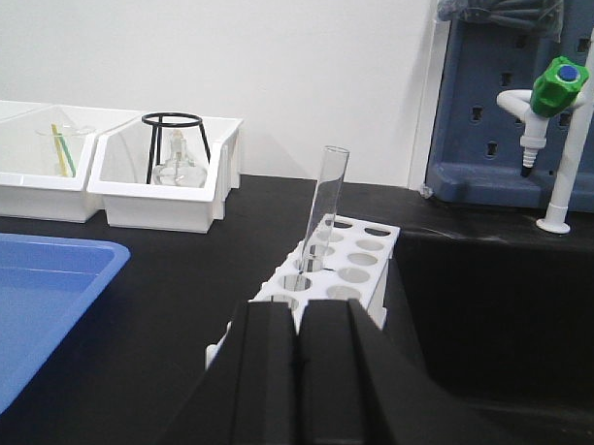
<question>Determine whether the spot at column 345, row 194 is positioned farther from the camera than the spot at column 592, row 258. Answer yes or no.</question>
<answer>yes</answer>
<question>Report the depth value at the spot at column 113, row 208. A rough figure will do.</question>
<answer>around 61 cm</answer>
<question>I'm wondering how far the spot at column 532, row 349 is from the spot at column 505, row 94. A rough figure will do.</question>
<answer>around 36 cm</answer>
